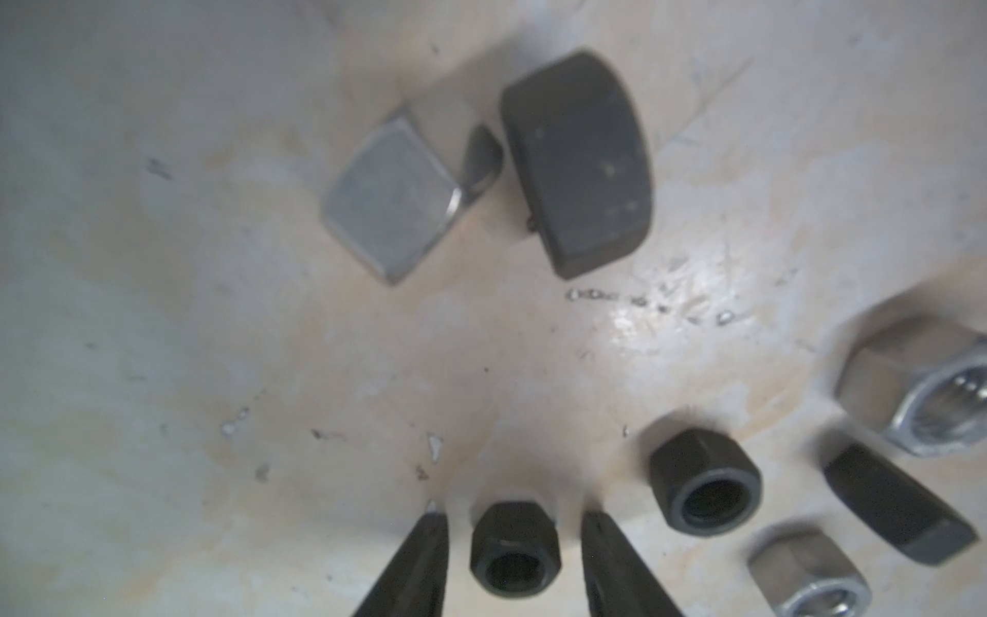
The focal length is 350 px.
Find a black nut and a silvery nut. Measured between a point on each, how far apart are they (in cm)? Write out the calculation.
Black nut: pixel (515, 560), depth ≈ 8.8 cm
Silvery nut: pixel (913, 384), depth ≈ 6.4 cm
Gap across the image ≈ 8.7 cm
Depth gap = 8.8 - 6.4 = 2.4 cm
Distance = √(gap across the image² + depth gap²) = √(8.7² + 2.4²) = 9.0 cm
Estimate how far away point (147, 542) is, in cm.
9.1
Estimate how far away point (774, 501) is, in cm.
8.8
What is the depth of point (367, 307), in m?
0.066
